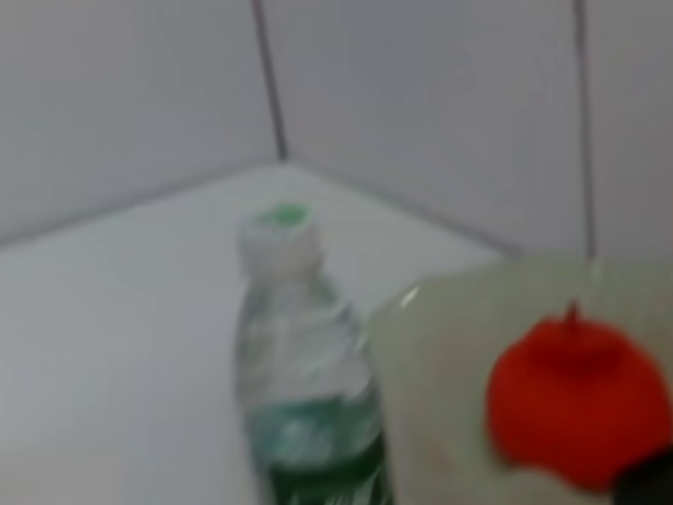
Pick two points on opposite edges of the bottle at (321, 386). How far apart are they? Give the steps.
Actual span ≈ 5.4 cm
Opposite edges: (241, 404), (372, 375)
Apparent span = √((372 − 241)² + (404 − 375)²) = 134 px
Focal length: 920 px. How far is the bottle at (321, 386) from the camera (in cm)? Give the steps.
Depth = focal length × actual span / apparent span = 920 × 5.4 / 134 = 37.1 cm
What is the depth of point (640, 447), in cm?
42.0
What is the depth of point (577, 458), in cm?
42.1
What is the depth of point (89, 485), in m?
0.502
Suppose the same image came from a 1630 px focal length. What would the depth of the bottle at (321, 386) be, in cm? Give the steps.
Depth = focal length × actual span / apparent span = 1630 × 5.4 / 134 = 65.7 cm
